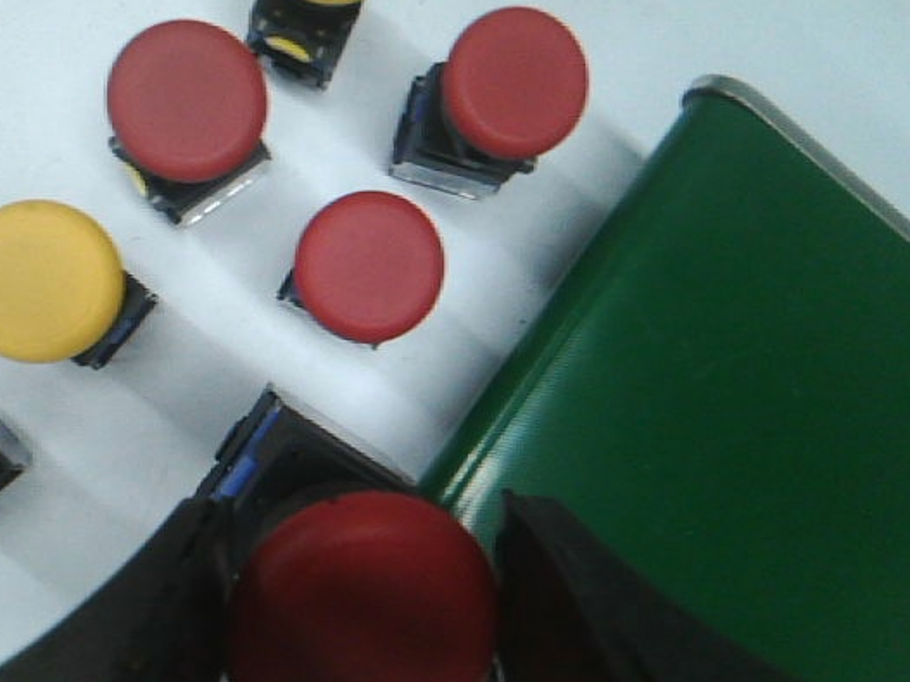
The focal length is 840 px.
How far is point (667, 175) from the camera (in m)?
0.233
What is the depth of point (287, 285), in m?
0.265
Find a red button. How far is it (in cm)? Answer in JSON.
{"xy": [185, 83], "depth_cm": 20.4}
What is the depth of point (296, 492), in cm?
15.8
